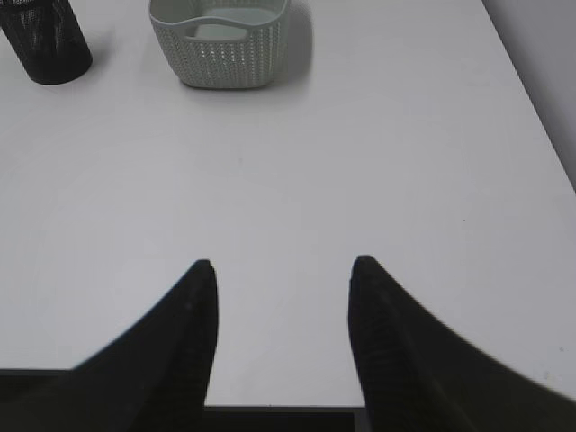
Checking: how far is pixel x=137, y=175 from my camera right now in centimetres? No need to be exact. Use a full sentence. In this image, the depth of pixel x=137, y=175 is roughly 43 centimetres.
Compute the depth of pixel x=266, y=332 in camera coordinates. I need it in centimetres. No need to be exact. Use a full sentence. From the lens, pixel x=266, y=332 is about 33 centimetres away.
Which is nearer to us in this shot, pixel x=44, y=138 or pixel x=249, y=202? Use a full sentence. In the depth comparison of pixel x=44, y=138 and pixel x=249, y=202, the closer one is pixel x=249, y=202.
Distance between pixel x=249, y=202 and pixel x=137, y=175 please
I need it in centimetres. No need to be exact. Use a full sentence. Taking depth into account, pixel x=249, y=202 and pixel x=137, y=175 are 12 centimetres apart.
